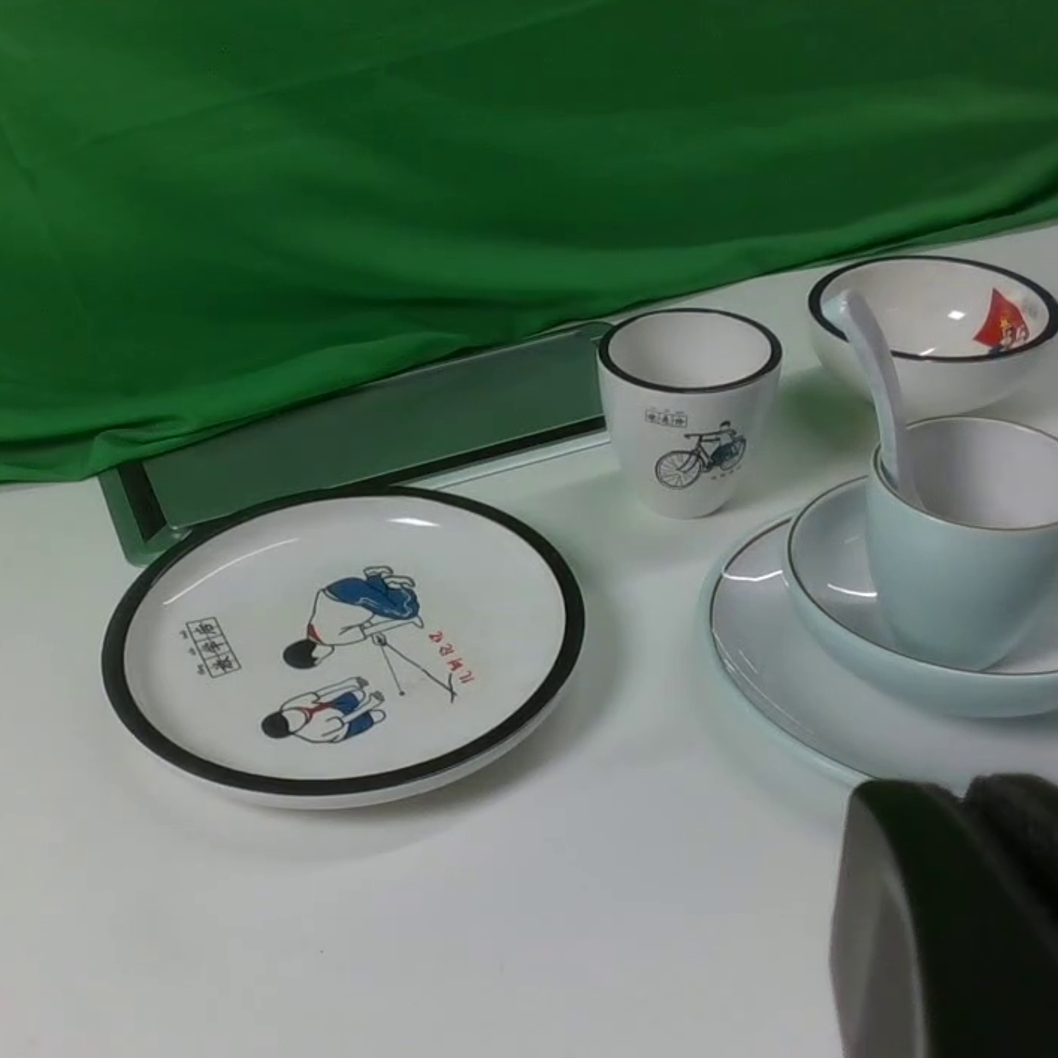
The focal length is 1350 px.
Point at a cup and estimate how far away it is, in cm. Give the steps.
Position in the image: (691, 357)
Edge pixels: (689, 308), (689, 517)
Size in pixels = 517 - 308 = 209 px
Real size ≈ 9.3 cm
Depth = focal length * real size / size in pixels = 1350 * 9.3 / 209 = 60.1 cm
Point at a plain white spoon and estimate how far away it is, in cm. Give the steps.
Position in the image: (849, 313)
Edge pixels: (842, 290), (911, 470)
Size in pixels = sqrt((911 - 842)^2 + (470 - 290)^2) = 193 px
Real size ≈ 6.9 cm
Depth = focal length * real size / size in pixels = 1350 * 6.9 / 193 = 48.3 cm
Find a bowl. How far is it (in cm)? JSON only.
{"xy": [969, 316], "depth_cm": 66.5}
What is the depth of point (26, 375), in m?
0.670
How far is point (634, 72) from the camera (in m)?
0.707
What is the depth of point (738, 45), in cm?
72.2
